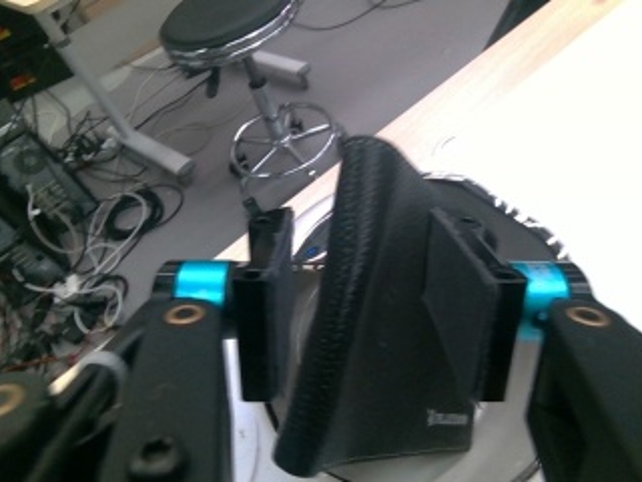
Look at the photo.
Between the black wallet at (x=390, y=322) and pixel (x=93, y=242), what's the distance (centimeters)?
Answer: Roughly 142.6 cm.
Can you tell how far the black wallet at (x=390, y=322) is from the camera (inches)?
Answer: Its depth is about 5.4 in.
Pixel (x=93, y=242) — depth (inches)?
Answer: Close to 53.6 in.
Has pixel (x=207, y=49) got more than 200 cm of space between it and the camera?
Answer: no
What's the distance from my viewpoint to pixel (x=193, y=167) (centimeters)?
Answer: That's 143.6 cm.
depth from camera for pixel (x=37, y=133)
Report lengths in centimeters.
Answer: I'd say 128.1 cm.
